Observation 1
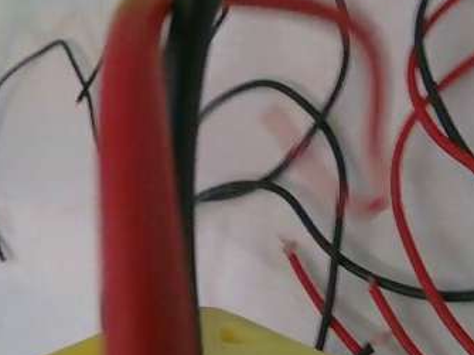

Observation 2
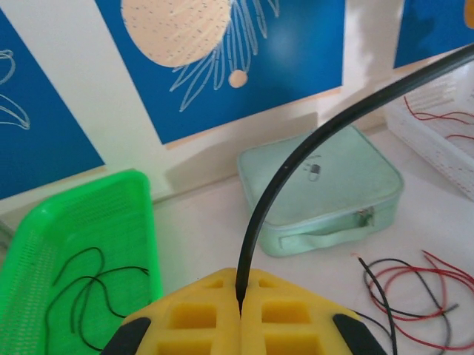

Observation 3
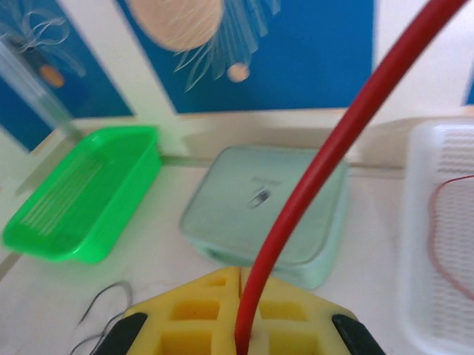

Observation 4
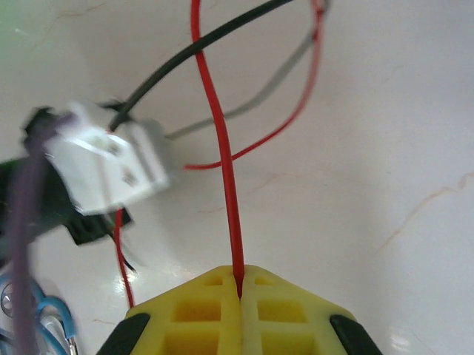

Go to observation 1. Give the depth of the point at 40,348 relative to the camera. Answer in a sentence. The image puts the point at 40,348 at a depth of 10.8 in.
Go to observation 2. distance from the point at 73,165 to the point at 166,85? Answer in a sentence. The point at 73,165 and the point at 166,85 are 9.9 in apart.
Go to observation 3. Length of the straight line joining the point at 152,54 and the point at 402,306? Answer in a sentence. The point at 152,54 and the point at 402,306 sit about 22.4 in from each other.
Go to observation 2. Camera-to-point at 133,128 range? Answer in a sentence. Seen from the camera, the point at 133,128 lies at a depth of 22.5 in.
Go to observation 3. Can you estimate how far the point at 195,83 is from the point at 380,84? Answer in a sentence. The segment joining the point at 380,84 and the point at 195,83 has a length of 22.7 in.
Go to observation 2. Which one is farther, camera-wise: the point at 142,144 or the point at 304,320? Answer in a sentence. Given the point at 142,144 and the point at 304,320, the farther one from the lens is the point at 142,144.
